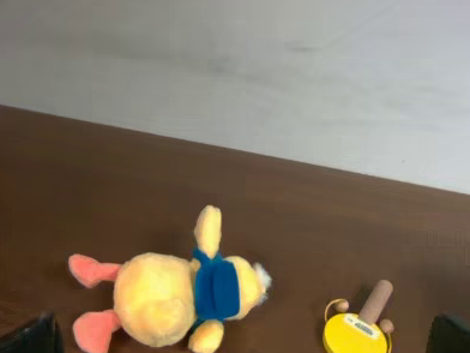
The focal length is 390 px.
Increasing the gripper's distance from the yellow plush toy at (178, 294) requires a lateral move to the right.
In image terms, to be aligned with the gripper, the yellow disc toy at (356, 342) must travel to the left.
